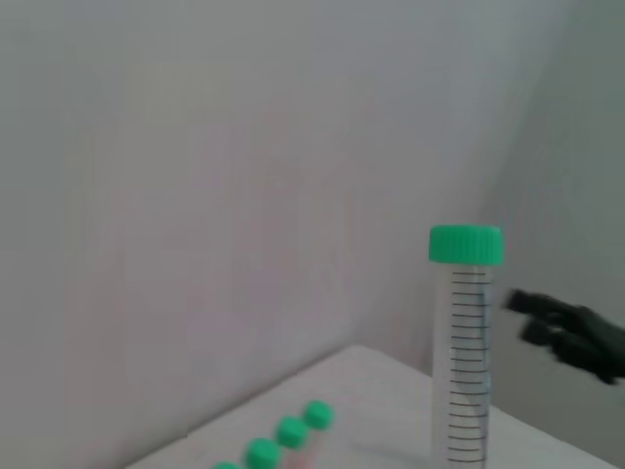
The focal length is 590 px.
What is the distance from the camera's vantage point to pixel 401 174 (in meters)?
0.77

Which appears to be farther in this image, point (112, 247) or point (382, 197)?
point (382, 197)

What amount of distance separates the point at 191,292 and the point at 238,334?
3.62 inches

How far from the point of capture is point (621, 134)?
3.555ft

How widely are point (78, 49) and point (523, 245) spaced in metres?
1.03

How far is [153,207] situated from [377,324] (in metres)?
0.53

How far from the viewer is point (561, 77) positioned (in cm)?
111.1

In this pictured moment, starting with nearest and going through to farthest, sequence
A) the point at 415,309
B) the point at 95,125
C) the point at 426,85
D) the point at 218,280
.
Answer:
1. the point at 95,125
2. the point at 218,280
3. the point at 426,85
4. the point at 415,309

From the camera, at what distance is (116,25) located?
37.1 cm

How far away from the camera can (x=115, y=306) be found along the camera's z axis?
44.9cm

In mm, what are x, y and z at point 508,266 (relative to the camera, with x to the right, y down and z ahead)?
(411, 59, 1215)

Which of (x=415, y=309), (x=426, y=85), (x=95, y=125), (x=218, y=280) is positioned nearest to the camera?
(x=95, y=125)

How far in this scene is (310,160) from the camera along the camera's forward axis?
1.889ft

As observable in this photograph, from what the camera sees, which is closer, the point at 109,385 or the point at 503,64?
the point at 109,385

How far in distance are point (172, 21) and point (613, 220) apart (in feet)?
3.24

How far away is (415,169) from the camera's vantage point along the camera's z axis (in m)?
0.80

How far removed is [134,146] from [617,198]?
98.7cm

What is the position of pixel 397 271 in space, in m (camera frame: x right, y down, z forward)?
(0.138, 0.051, 0.891)

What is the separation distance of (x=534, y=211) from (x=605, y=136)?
0.609ft

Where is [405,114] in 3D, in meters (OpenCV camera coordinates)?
(0.120, -0.147, 0.718)

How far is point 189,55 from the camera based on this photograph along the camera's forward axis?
1.378ft

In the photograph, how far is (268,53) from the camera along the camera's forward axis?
482 mm

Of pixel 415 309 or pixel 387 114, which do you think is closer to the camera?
pixel 387 114
